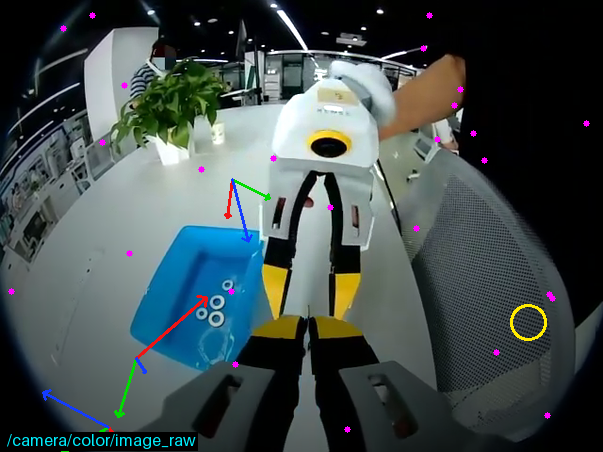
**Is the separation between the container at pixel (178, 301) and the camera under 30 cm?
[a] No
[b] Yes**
b

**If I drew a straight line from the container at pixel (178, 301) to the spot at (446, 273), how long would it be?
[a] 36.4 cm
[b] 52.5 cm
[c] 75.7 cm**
a

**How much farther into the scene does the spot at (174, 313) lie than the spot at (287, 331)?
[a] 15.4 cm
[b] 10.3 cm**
b

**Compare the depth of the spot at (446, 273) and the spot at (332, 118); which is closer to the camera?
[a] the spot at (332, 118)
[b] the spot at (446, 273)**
a

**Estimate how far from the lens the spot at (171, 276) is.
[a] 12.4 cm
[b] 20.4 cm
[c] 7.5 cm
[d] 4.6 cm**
b

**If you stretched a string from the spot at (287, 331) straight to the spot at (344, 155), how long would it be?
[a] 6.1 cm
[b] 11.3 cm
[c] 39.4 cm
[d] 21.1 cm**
b

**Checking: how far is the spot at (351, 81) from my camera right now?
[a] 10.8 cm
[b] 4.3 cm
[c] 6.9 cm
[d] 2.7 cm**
a

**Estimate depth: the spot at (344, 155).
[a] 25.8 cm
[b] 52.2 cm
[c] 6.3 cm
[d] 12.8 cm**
d

